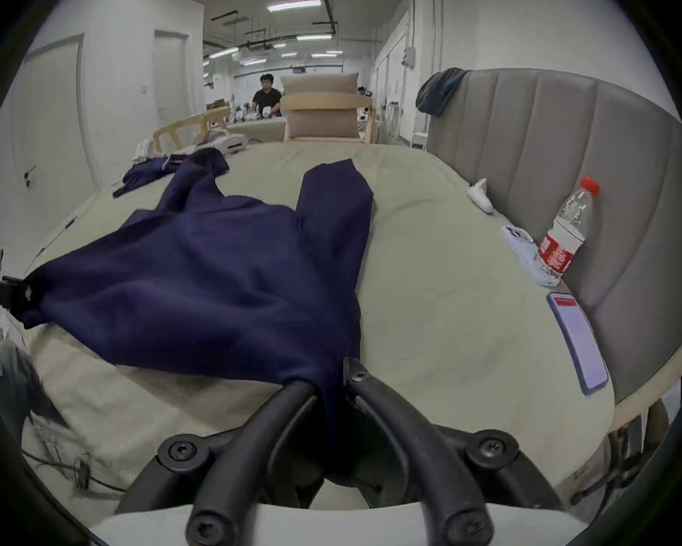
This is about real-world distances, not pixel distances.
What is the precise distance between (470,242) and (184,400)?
41.1cm

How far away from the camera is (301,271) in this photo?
18.4 centimetres

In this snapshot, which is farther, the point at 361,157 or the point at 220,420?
the point at 361,157

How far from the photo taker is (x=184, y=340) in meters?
0.118

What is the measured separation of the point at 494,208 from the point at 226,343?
0.585 metres

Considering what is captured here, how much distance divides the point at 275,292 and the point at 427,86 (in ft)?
3.093

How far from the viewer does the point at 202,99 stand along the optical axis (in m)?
2.327

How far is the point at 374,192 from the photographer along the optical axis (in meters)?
0.415

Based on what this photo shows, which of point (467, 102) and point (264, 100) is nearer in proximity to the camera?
point (467, 102)

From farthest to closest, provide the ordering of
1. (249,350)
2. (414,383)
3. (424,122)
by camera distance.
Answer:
(424,122), (414,383), (249,350)

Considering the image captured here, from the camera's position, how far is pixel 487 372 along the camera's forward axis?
0.156 meters

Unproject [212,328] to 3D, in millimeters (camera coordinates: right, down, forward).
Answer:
(-85, 37, 124)

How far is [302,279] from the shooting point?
17.7cm

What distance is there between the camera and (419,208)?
376mm

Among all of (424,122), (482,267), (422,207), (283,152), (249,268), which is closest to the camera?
(249,268)

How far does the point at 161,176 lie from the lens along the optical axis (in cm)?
55.7

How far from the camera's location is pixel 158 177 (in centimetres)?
54.6

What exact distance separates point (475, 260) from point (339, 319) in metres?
0.231

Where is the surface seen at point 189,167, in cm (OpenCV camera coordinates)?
(-33.4, -23.2, 35.9)

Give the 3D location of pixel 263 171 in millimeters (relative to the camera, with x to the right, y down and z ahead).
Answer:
(-204, -268, 506)

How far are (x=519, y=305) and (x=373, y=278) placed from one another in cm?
19.5

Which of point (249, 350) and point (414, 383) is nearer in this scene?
point (249, 350)

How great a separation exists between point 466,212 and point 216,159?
641mm
